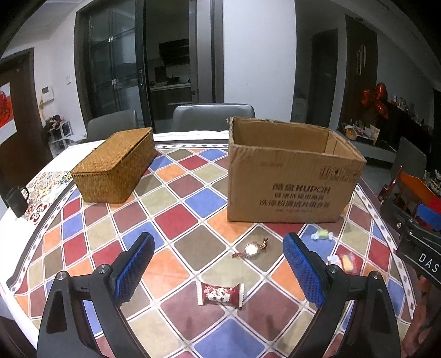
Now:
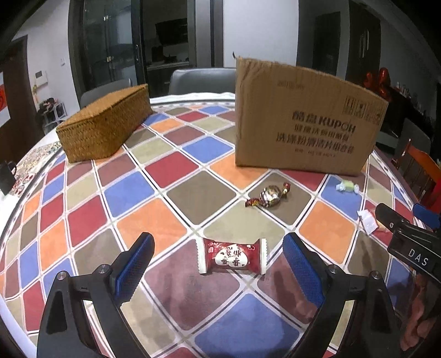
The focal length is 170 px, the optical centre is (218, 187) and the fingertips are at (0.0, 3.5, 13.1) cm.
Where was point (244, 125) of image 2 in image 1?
[233, 195]
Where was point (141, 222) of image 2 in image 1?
[155, 267]
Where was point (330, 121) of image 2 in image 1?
[306, 187]
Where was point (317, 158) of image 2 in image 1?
[296, 213]
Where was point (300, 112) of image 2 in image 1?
[279, 184]
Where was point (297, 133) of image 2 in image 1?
[277, 198]
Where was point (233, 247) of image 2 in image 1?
[220, 289]
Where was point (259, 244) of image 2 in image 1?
[239, 287]
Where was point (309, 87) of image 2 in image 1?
[287, 164]
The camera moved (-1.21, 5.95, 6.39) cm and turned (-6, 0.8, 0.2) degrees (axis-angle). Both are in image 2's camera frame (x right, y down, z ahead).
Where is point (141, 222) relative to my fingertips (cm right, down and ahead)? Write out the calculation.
Match in image 1: (155, 267)
Lens distortion: too large to triangulate
Estimated depth ≈ 17.6 cm
Right of the camera ≈ -8.7 cm
Down from the camera ≈ 3.9 cm
Offset = (right, down, depth) − fingertips = (-8.7, 3.9, 17.6) − (0.0, 3.5, 13.1) = (-8.7, 0.4, 4.5) cm
Is that point where the fingertips would close? no
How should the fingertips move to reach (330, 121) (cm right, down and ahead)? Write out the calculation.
Match in image 1: (306, 187)
Lens distortion: too large to triangulate
Estimated depth ≈ 17.1 cm
Right of the camera ≈ 14.4 cm
Down from the camera ≈ -8.4 cm
Offset = (right, down, depth) − fingertips = (14.4, -8.4, 17.1) − (0.0, 3.5, 13.1) = (14.4, -11.9, 4.0) cm
Is that point where the fingertips would close? no
